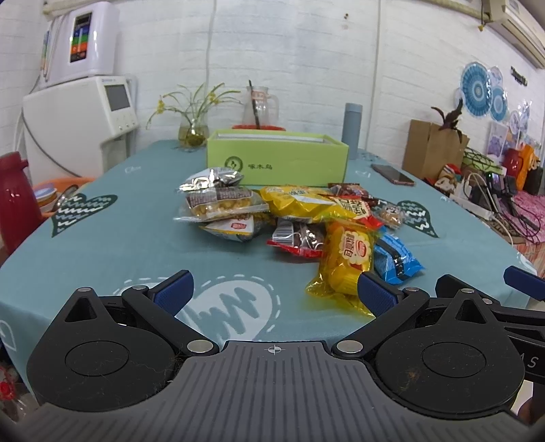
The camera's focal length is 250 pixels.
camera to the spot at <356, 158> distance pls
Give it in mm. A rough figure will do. about 829 mm
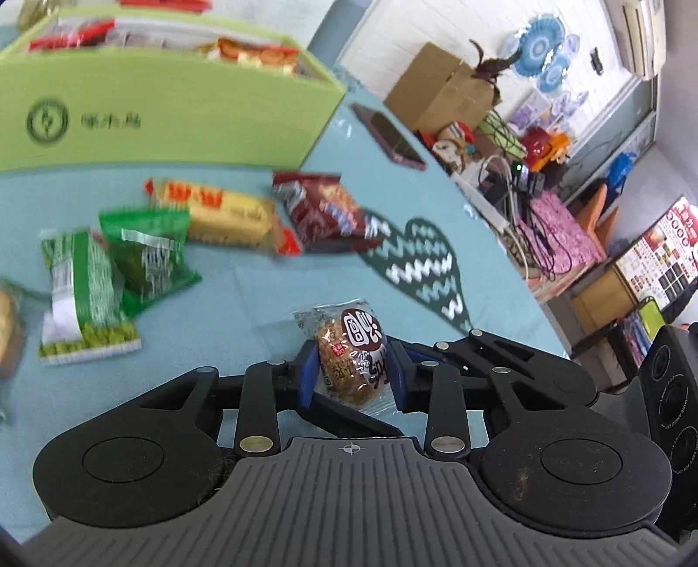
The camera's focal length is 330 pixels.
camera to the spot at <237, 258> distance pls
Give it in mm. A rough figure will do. about 203 mm
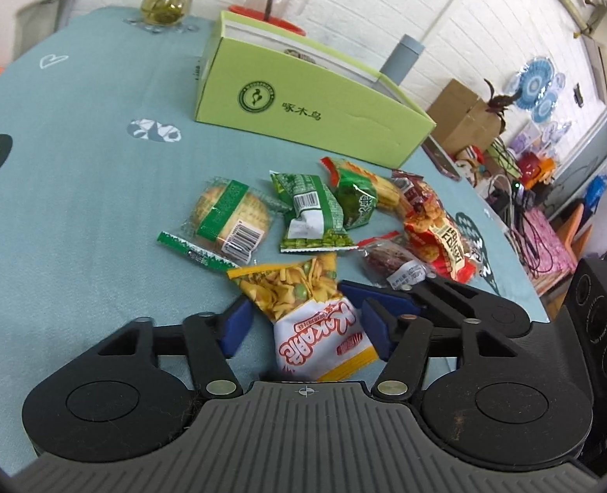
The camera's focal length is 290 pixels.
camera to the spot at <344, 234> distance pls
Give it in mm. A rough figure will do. about 219 mm
